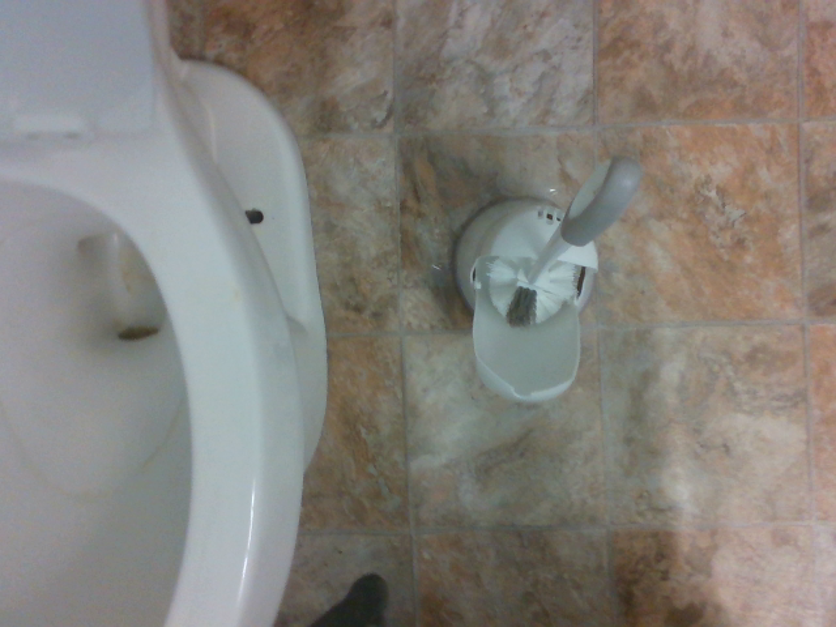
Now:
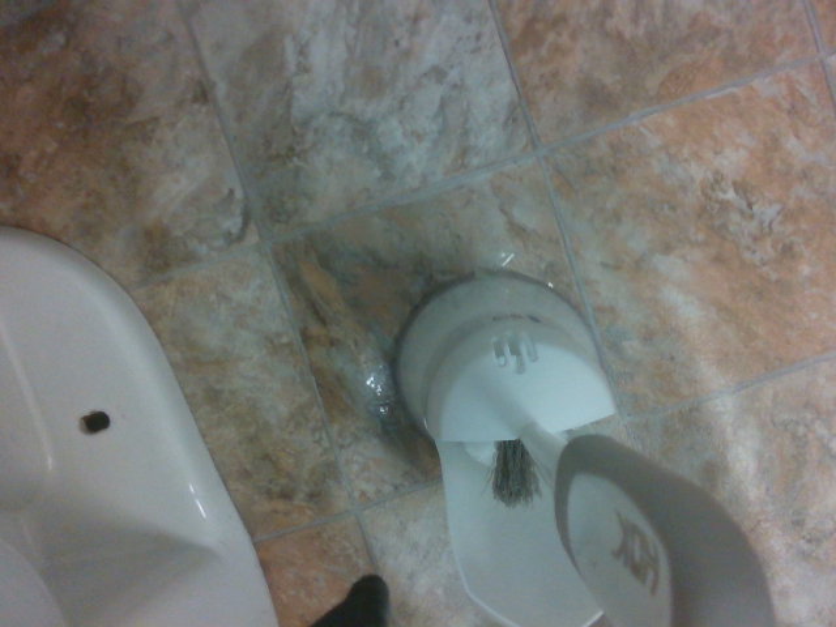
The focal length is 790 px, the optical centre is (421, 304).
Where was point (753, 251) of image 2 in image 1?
[716, 236]
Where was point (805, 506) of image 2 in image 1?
[703, 418]
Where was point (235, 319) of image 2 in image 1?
[360, 179]
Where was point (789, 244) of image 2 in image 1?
[742, 239]
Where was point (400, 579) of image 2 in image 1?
[417, 389]
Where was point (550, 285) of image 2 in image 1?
hidden
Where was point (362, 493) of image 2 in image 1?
[408, 323]
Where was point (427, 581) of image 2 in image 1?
[433, 395]
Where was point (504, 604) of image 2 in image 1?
[497, 371]
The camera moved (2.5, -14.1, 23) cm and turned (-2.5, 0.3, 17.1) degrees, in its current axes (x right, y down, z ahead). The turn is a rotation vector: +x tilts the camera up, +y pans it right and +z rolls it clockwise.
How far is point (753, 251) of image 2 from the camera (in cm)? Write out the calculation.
Same point in image 1: (716, 236)
Lens distortion: small
With the camera's turn undone = (716, 236) rotated by (2.5, -0.3, -17.1) degrees = (675, 118)
Shift in y = 118 - 251 = -133 px
Pixels from centre = 118 - 304 = -186 px
Depth = (focal length · move down - pixels from centre · move ahead) / shift = (790 · (-14.1) - (-186) · 23) / (-133) = (-11139 - (-4278)) / (-133) = -6861 / (-133) = 51.6 cm
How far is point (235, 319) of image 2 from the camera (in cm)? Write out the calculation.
Same point in image 1: (360, 179)
Lens distortion: small
With the camera's turn undone = (360, 179) rotated by (2.5, -0.3, -17.1) degrees = (316, 168)
Shift in y = 168 - 319 = -151 px
Pixels from centre = 168 - 304 = -136 px
Depth = (focal length · move down - pixels from centre · move ahead) / shift = (790 · (-14.1) - (-136) · 23) / (-151) = (-11139 - (-3128)) / (-151) = -8011 / (-151) = 53.1 cm
